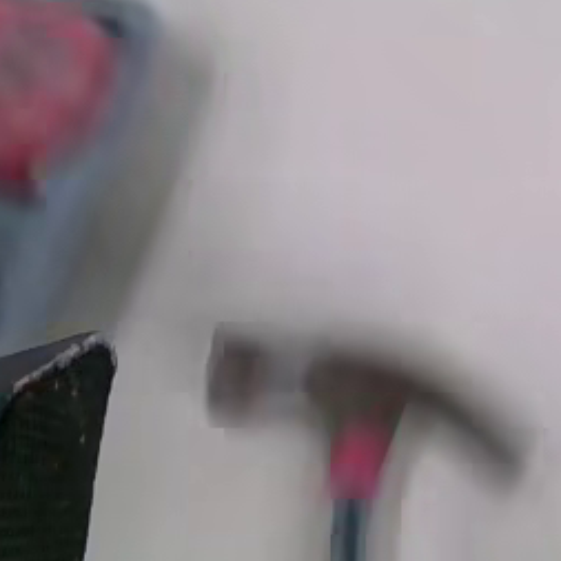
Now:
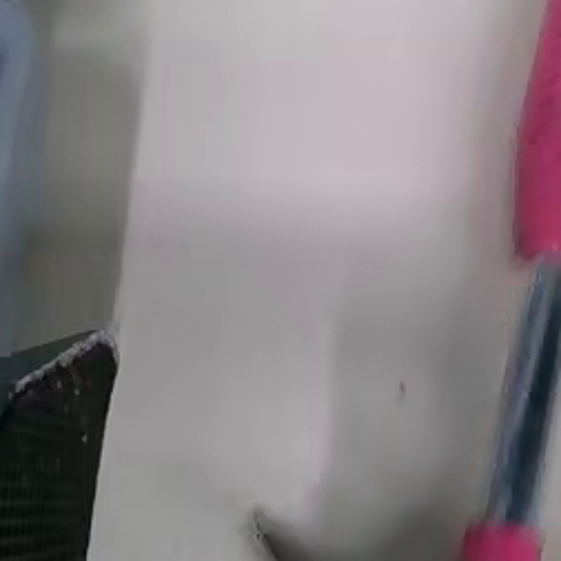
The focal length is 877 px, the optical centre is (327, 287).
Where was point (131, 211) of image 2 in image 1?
out of view
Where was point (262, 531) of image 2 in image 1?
out of view
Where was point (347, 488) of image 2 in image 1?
out of view
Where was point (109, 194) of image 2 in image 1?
out of view
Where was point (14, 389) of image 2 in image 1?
on the gripper
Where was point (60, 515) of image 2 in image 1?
on the gripper
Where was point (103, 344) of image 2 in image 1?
on the gripper
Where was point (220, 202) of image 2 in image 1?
out of view
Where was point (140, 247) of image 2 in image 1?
out of view
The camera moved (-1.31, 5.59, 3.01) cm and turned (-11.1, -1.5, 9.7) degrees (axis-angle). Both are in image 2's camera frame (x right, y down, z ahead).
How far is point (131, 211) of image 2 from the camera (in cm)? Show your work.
In image 1: out of view, so can't triangulate
Depth ~ 15.5 cm
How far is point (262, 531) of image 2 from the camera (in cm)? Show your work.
In image 1: out of view, so can't triangulate
Depth ~ 14.0 cm
